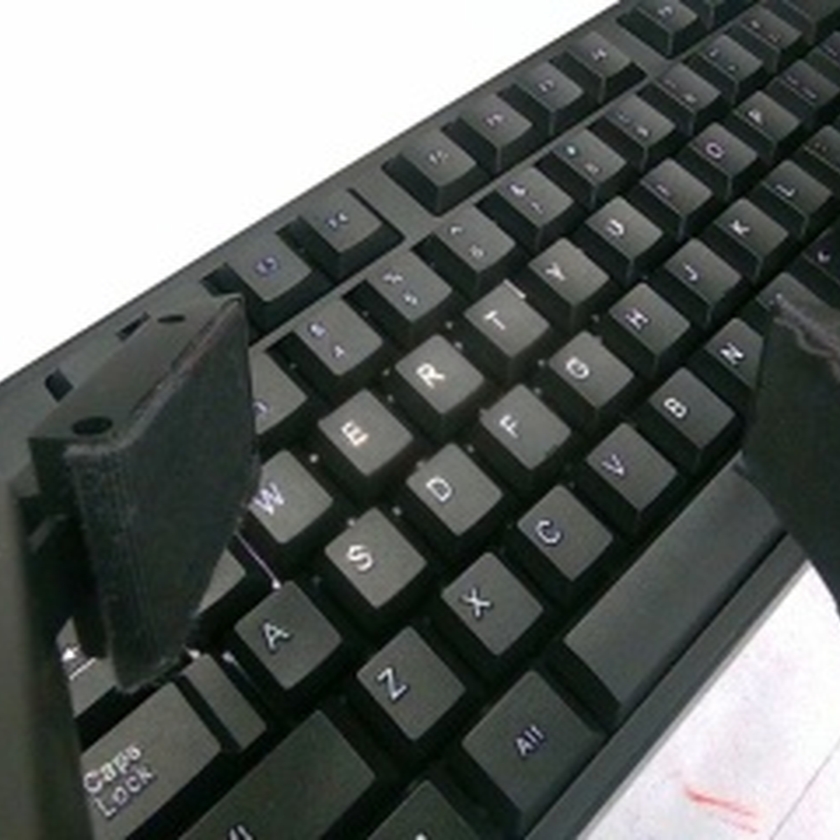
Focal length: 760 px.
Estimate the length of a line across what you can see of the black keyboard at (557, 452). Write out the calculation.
True span ≈ 13.0 cm
Endpoints: (371, 154), (701, 682)
Span in the image = sqrt((701 - 371)^2 + (682 - 154)^2) = 623 px
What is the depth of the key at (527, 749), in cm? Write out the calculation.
True span ≈ 2.0 cm
Endpoints: (480, 797), (569, 708)
Span in the image = sqrt((569 - 480)^2 + (797 - 708)^2) = 126 px
Distance = focal length * true span / span in the image = 760 * 2.0 / 126 = 12.1 cm
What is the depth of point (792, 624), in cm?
15.2
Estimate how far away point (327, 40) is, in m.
0.220
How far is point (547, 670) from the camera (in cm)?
12.9
